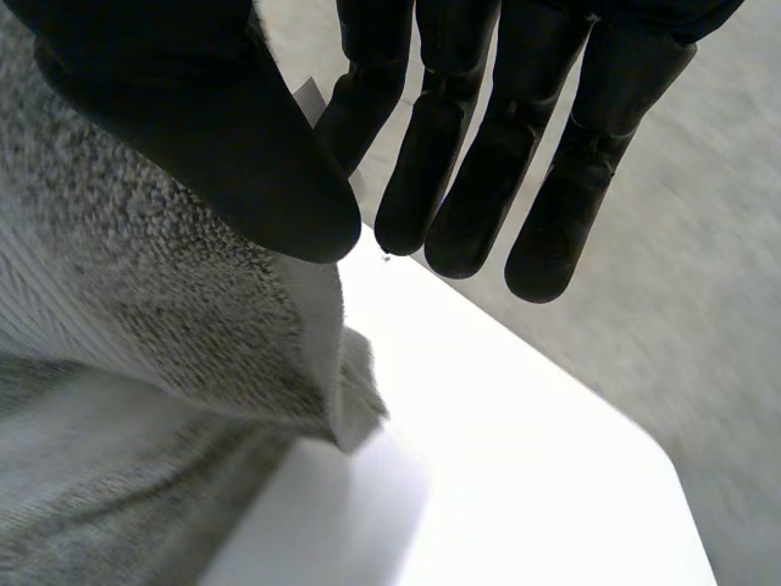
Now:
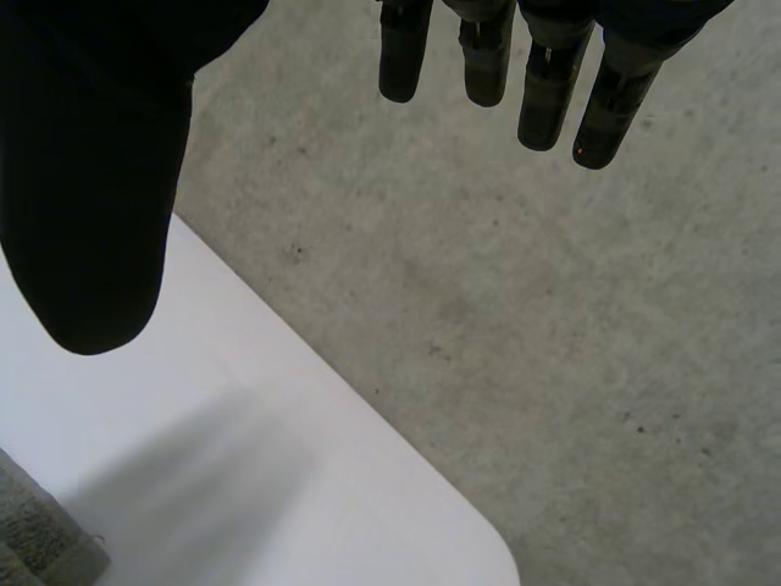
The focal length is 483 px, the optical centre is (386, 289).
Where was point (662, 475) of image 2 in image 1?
out of view
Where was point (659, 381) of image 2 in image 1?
out of view
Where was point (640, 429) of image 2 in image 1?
out of view
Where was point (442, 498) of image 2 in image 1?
[587, 401]
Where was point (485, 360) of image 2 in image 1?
[611, 267]
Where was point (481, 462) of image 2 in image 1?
[621, 366]
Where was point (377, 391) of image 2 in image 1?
[510, 312]
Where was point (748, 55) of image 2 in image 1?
out of view
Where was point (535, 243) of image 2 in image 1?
[648, 142]
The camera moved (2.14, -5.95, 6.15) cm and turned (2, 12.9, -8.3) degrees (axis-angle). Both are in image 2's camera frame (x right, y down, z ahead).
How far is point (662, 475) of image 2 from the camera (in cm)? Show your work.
Match in image 1: out of view, so can't triangulate
Estimated depth ≈ 55.2 cm
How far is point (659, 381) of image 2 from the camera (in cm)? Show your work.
Match in image 1: out of view, so can't triangulate
Estimated depth ≈ 53.8 cm
